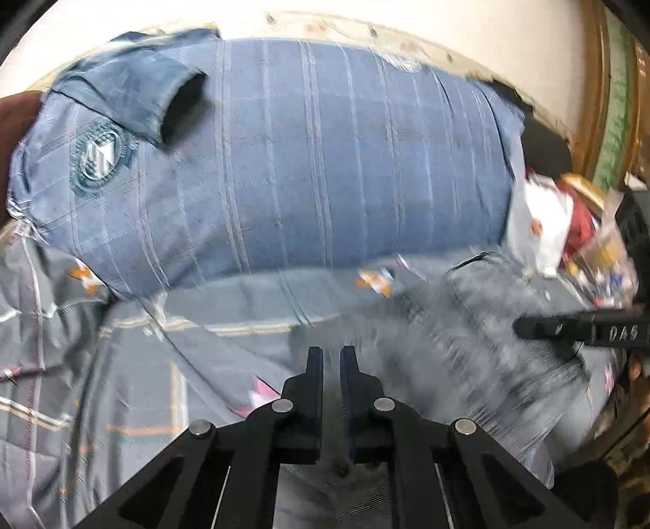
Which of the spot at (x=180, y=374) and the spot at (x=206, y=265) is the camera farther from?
the spot at (x=206, y=265)
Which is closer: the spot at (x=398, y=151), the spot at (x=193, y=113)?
the spot at (x=193, y=113)
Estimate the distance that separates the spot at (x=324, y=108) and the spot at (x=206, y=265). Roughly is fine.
approx. 14 in
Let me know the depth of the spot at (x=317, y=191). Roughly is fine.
approx. 18 in
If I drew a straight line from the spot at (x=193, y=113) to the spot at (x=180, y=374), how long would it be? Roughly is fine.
approx. 16 in
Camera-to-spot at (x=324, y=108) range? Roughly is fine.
approx. 17 in
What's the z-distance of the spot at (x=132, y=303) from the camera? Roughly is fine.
approx. 15 in
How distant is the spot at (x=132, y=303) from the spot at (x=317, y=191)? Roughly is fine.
approx. 16 in
